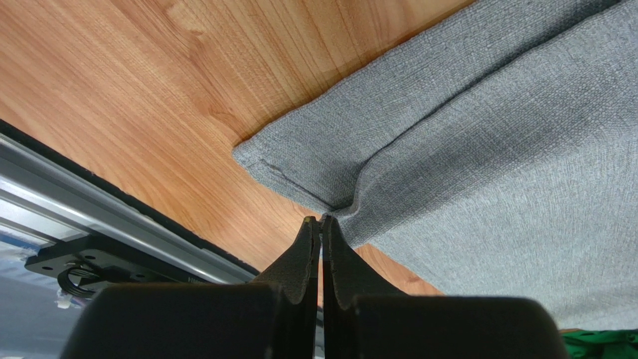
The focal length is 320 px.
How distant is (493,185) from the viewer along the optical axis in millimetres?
163

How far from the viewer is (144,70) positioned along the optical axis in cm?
10.9

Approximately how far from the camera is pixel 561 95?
0.12m

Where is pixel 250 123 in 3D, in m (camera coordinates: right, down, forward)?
(-0.030, -0.024, 0.132)

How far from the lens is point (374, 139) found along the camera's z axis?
14.1 centimetres

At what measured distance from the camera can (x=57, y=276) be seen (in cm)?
23.5

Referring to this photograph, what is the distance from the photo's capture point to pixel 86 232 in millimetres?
202

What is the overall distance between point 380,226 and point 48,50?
162mm

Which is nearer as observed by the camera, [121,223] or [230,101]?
[230,101]

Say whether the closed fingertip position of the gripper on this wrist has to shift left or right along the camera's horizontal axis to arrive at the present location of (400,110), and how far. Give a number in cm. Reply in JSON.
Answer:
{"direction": "right", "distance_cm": 3.1}

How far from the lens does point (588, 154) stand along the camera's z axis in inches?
5.80

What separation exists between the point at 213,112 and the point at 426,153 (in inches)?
3.71

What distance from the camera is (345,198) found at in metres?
0.18

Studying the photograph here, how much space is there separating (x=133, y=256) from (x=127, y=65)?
160 mm

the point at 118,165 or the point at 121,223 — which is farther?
the point at 121,223

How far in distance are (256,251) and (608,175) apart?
215 millimetres

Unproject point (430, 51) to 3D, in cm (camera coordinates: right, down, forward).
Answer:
(3.6, -4.4, 10.7)

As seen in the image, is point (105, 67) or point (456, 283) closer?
point (105, 67)

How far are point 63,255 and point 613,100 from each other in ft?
1.00

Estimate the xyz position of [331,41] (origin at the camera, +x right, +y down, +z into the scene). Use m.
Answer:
(0.002, -0.045, 0.103)

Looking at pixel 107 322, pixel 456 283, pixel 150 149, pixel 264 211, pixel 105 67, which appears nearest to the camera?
pixel 107 322

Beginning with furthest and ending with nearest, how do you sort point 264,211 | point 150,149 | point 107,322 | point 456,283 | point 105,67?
point 456,283 → point 264,211 → point 150,149 → point 105,67 → point 107,322

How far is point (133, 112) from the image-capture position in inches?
4.89

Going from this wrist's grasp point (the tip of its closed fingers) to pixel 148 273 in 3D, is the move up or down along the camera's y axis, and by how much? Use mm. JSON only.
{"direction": "down", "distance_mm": 48}

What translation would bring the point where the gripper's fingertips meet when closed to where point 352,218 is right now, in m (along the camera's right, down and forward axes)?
(0.017, 0.001, 0.034)

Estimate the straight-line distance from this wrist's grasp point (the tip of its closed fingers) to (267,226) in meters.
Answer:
0.07

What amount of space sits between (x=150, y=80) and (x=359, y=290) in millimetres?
100
